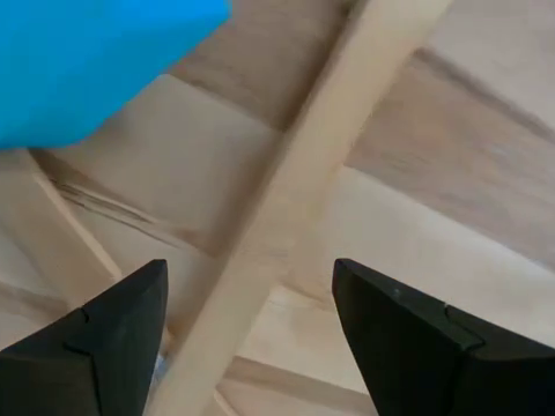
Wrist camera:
**If one arm comes in from the left edge of the photo and another from the right, which arm is farther from the blue spatula at (42, 94), left or right?**
right

**Swiping the blue spatula at (42, 94) toward the gripper: right or left, from the camera's view?**
right

**Moving at the same steady speed straight from the camera, which could the gripper reach last, the blue spatula at (42, 94) or the wooden handle at (289, 208)?**
the wooden handle

**Comparing closeness to the camera, which of these claims is accurate: the blue spatula at (42, 94) is nearer or the wooden handle at (289, 208) is nearer?**
the blue spatula is nearer

